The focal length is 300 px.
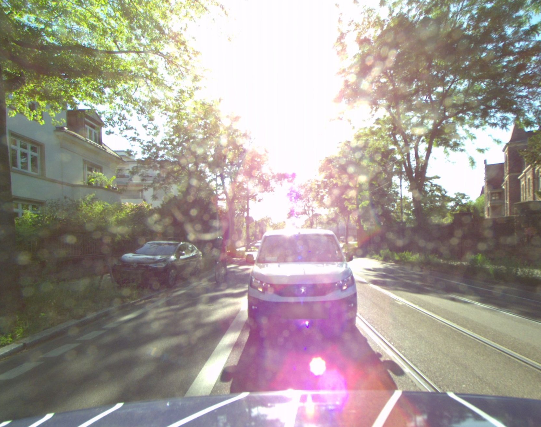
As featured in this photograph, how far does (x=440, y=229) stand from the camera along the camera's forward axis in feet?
61.4

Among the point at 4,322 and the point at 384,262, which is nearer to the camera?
the point at 4,322

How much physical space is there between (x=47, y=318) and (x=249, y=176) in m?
33.3

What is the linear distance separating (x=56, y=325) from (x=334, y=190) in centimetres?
4005

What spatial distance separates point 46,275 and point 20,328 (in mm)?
6060

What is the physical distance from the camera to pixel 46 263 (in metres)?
10.9

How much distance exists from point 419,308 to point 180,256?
833 centimetres

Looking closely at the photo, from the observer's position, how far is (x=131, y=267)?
9.94m

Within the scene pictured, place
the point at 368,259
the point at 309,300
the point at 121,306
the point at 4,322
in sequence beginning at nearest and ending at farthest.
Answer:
the point at 309,300 < the point at 4,322 < the point at 121,306 < the point at 368,259

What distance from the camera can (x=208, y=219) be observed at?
102ft

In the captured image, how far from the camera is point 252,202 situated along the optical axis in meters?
43.1

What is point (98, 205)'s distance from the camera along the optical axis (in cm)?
2062

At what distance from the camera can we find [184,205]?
28703mm

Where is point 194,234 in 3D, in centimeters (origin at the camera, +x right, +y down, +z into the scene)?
(-685, 208, 2821)

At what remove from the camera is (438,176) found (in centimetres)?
4121

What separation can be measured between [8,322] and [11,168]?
13.8 metres

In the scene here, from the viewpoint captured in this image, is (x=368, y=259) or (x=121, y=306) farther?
(x=368, y=259)

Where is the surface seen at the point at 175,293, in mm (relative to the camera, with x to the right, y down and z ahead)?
(-3142, 2739, 10155)

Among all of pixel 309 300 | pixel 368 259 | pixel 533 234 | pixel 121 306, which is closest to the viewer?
pixel 309 300

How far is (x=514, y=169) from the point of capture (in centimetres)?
5183

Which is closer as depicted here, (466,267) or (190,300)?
(190,300)

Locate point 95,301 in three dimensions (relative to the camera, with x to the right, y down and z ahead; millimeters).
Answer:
(-4476, 2310, 7979)

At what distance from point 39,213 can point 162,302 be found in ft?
20.9
